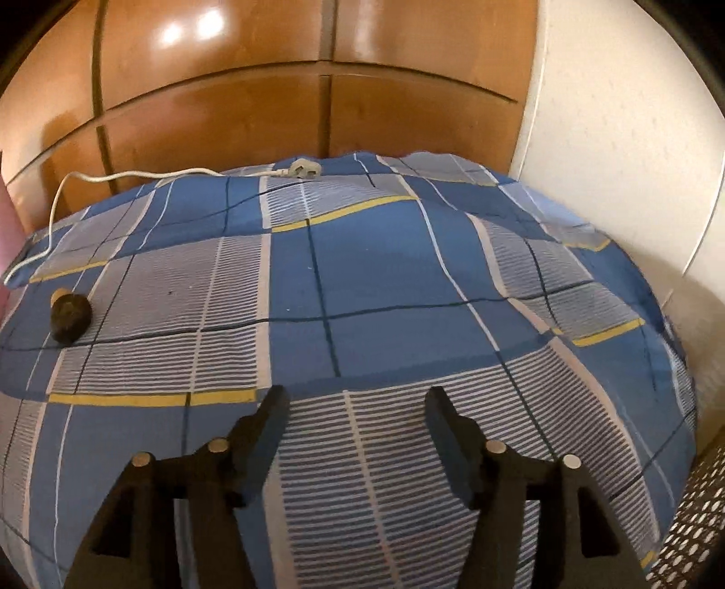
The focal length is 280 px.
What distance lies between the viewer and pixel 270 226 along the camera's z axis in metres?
0.227

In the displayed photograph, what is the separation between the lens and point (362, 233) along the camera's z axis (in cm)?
21.4

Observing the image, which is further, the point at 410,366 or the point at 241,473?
the point at 410,366

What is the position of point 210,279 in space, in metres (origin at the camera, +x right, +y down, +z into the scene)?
(-0.105, -0.026, 0.178)

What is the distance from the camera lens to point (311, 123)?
34.8 centimetres

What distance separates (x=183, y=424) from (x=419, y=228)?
0.672 ft

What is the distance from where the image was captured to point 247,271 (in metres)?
0.185

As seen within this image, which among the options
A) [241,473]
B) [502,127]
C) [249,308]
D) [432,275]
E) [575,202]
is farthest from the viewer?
[502,127]

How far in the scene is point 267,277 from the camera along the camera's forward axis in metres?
0.180

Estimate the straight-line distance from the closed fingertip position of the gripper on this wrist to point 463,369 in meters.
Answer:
0.058

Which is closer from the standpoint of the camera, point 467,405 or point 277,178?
point 467,405

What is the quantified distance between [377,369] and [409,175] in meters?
0.302

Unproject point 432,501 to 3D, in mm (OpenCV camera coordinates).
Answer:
(30, 75, 91)

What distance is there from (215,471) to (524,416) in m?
0.140

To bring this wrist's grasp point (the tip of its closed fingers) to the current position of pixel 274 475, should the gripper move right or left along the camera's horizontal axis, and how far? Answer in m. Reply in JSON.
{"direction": "left", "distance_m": 0.034}

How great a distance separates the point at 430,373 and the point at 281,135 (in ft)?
1.320

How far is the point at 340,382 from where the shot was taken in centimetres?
13.0

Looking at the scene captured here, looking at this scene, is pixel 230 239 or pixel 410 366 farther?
pixel 230 239

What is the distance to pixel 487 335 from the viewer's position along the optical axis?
0.157m

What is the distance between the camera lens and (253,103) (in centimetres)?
30.0

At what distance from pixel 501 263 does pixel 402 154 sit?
12.82 inches

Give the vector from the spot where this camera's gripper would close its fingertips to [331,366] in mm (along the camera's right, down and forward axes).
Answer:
(-14, -12, 7)

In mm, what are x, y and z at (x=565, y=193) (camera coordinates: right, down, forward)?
(373, -219, 358)

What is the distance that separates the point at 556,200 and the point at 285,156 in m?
0.480

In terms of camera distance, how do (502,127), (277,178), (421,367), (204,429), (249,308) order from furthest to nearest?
(502,127) → (277,178) → (249,308) → (421,367) → (204,429)

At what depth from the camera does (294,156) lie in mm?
380

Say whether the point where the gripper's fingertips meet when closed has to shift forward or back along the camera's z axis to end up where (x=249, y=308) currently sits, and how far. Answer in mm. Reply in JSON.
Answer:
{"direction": "forward", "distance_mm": 31}
